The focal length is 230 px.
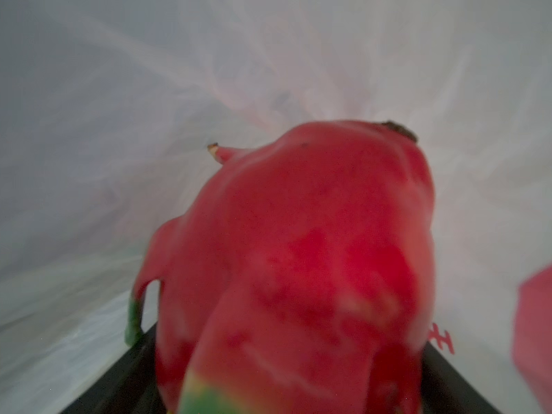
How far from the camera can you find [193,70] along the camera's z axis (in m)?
0.256

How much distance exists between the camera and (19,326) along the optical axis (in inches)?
6.77

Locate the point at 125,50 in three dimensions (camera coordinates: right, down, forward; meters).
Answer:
(-0.148, -0.143, 0.225)

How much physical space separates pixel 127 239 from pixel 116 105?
118 millimetres

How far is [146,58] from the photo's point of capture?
0.770 ft

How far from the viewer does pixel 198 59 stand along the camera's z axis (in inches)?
10.27

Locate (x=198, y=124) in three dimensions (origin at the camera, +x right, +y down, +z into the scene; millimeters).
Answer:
(-84, -85, 253)

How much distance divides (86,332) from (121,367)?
0.564ft

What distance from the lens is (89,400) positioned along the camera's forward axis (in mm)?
58

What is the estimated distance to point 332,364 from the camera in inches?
2.08

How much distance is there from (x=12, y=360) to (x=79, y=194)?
0.377 feet

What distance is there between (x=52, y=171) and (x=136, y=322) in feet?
0.590

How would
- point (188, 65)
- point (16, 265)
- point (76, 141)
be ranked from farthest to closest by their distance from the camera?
point (188, 65)
point (76, 141)
point (16, 265)

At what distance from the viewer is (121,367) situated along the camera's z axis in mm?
65

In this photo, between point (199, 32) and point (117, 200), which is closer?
point (117, 200)

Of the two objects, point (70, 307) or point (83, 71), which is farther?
point (83, 71)

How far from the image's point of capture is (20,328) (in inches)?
6.78
